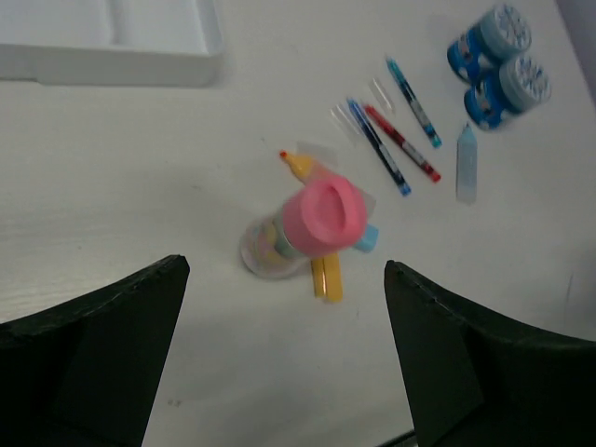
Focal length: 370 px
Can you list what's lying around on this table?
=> White tray, pink-topped container, pens, blue containers with pale lids, yellow-orange items, small bluish tube
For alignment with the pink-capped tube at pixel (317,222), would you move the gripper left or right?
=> right
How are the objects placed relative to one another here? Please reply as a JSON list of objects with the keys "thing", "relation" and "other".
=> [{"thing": "white tray", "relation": "on", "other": "table"}, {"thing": "pink-topped container", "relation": "on", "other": "table"}, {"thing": "red pen", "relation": "next to", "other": "dark blue pen"}, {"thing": "one blue container", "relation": "next to", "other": "another blue container"}]
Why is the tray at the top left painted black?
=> It isn't black; it's white.
